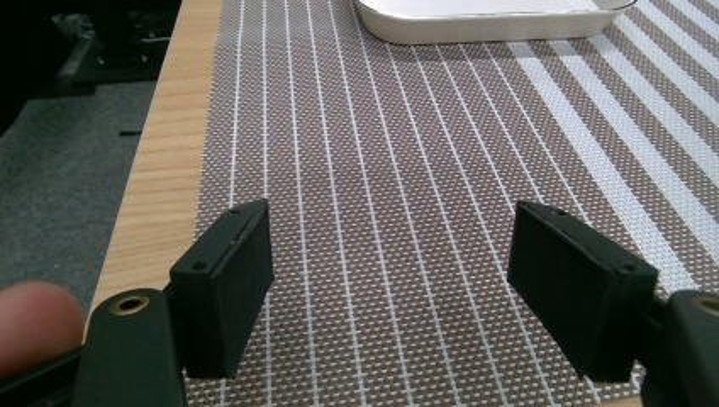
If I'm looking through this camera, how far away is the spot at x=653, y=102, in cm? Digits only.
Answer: 16.9
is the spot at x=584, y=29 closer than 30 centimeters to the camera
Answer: Yes
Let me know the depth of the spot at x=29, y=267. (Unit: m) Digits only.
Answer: 0.812
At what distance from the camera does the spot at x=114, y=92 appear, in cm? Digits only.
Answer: 114.3
